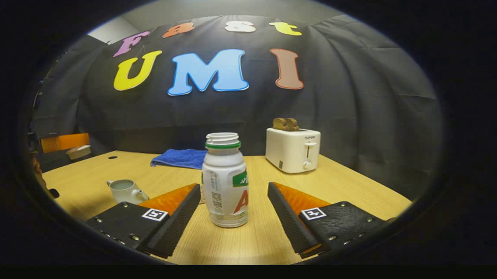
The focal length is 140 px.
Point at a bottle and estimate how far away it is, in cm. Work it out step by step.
Position in the image: (224, 167)
Edge pixels: (201, 181), (247, 178)
Size in the image = √((247 − 201)² + (181 − 178)²) = 46 px
Physical size ≈ 6.2 cm
Depth = focal length × physical size / size in the image = 140 × 6.2 / 46 = 18.9 cm
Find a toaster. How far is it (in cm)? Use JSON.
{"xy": [291, 146], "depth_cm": 40.6}
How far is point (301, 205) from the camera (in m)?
0.090
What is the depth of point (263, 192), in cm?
32.6
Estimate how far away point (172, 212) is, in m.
0.086
